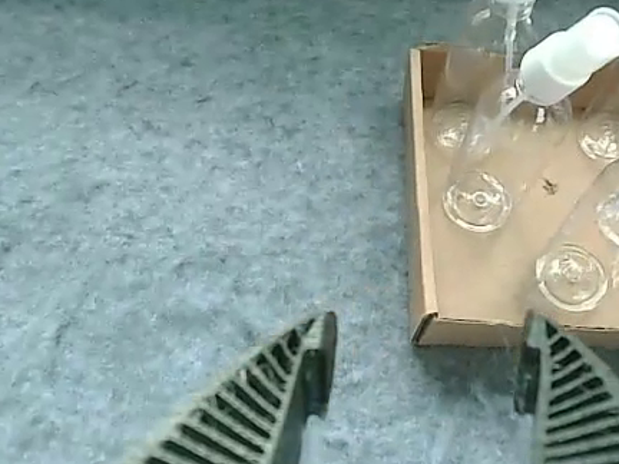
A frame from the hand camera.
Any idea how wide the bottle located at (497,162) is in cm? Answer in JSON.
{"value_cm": 3.8}
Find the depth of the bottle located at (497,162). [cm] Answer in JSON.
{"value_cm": 30.2}
